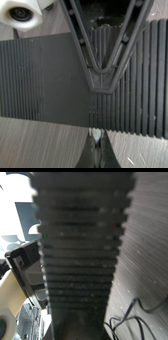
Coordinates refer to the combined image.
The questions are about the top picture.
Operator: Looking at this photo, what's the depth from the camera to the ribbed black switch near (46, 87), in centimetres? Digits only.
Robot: 8.7
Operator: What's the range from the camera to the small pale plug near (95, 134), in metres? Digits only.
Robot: 0.080
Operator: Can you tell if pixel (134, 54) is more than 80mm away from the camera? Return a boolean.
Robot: false
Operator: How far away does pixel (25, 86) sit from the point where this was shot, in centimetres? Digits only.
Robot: 9.5
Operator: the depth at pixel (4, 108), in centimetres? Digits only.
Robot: 10.5
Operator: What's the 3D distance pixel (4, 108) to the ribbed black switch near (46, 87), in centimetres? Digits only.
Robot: 5.3
